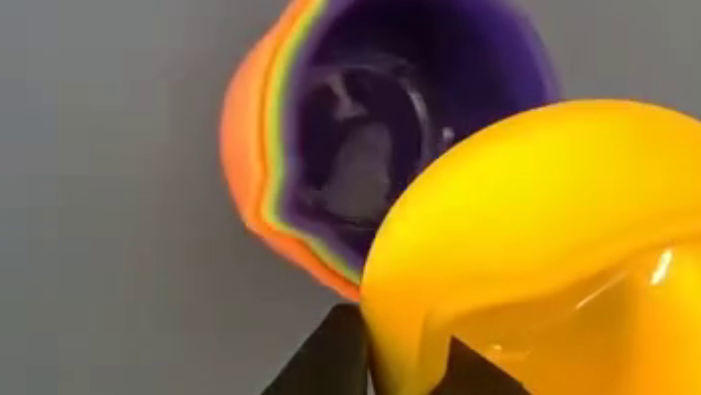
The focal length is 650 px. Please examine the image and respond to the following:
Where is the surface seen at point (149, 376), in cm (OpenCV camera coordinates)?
(-5.5, 4.9, 17.3)

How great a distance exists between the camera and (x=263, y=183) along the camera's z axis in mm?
143

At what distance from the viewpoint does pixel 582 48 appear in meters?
0.227

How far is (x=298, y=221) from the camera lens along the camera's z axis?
0.476 ft

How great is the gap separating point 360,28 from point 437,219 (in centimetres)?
9.0

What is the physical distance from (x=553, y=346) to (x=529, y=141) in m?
0.044

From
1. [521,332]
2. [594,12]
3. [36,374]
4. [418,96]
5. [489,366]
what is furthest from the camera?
[594,12]

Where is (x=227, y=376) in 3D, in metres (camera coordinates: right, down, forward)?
(-0.035, 0.051, 0.181)

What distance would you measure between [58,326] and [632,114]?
144 mm

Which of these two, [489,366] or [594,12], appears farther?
[594,12]

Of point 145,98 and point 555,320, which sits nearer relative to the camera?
point 555,320

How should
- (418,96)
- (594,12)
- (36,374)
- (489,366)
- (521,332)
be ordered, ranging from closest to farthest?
(489,366) → (521,332) → (36,374) → (418,96) → (594,12)

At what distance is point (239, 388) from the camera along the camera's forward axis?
18.3 cm

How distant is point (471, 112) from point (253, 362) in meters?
0.096

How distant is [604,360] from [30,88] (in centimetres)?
14.6

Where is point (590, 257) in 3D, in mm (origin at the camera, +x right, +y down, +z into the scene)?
(32, 8, 88)

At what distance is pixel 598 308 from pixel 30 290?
0.442 ft

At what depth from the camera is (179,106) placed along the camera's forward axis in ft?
0.574

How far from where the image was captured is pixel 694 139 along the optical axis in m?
0.095

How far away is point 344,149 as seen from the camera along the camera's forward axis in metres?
0.186

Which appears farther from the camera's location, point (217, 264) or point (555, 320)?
point (217, 264)

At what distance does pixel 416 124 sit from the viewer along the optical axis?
0.192 metres

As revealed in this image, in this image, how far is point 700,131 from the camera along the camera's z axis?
9.6 centimetres
